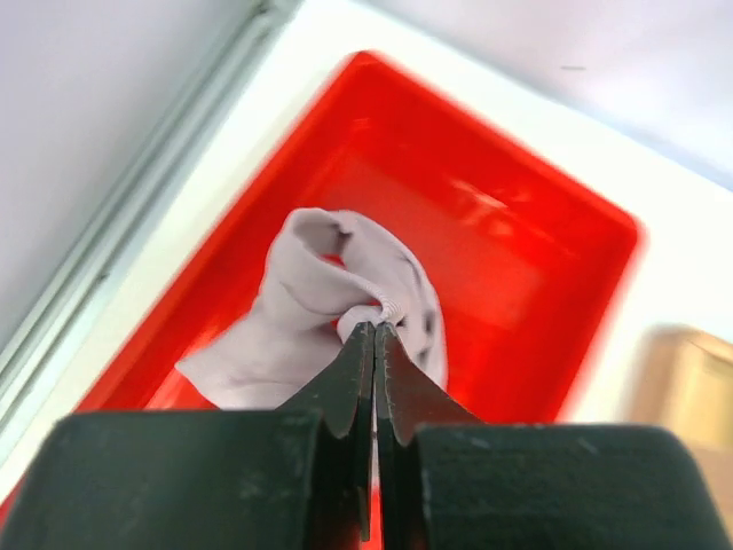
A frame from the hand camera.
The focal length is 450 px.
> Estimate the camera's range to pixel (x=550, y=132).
It's roughly 48 cm from the lens.
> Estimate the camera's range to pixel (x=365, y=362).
It's roughly 11 cm from the lens.
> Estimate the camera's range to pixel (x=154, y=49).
It's roughly 41 cm from the lens.
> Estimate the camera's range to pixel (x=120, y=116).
It's roughly 41 cm from the lens.
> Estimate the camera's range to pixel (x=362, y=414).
It's roughly 8 cm from the lens.
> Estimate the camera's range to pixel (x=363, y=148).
It's roughly 44 cm from the lens.
